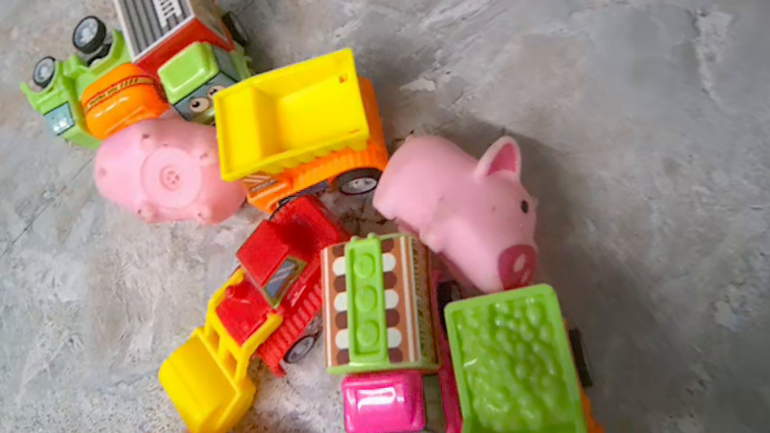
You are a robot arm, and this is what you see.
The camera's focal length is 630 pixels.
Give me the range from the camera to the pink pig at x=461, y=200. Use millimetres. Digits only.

145

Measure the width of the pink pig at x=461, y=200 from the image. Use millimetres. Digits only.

36

